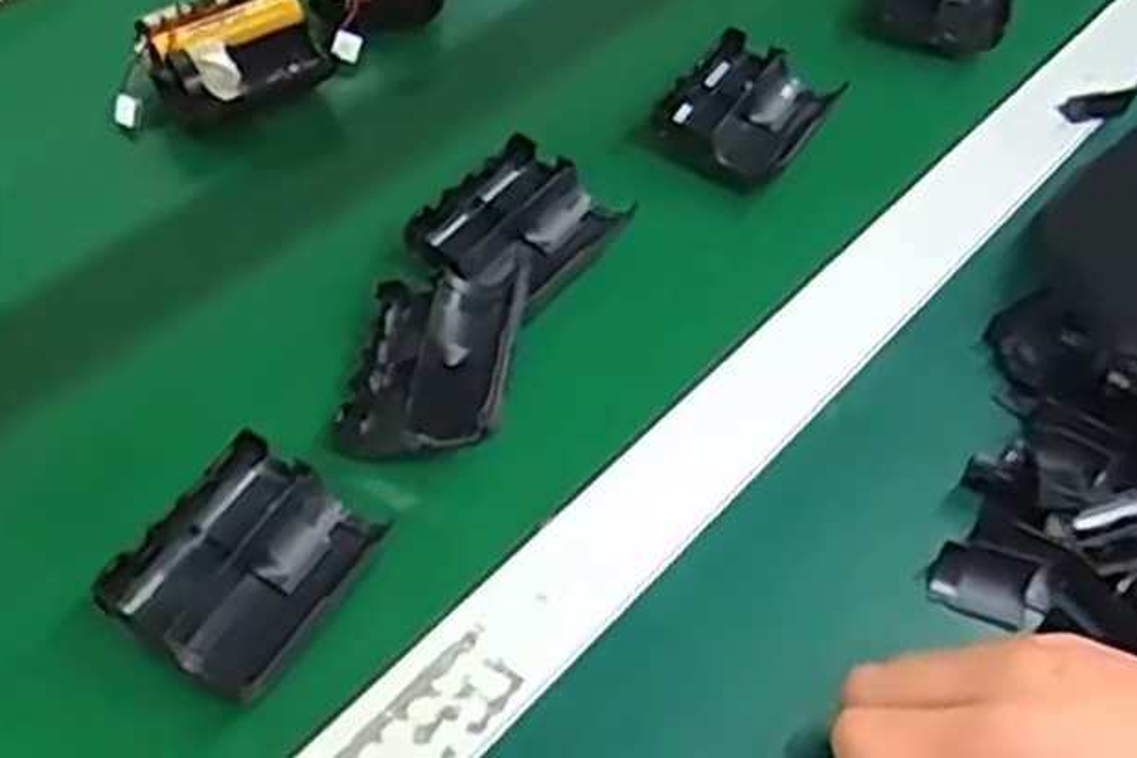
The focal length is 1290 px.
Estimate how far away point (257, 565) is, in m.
0.429
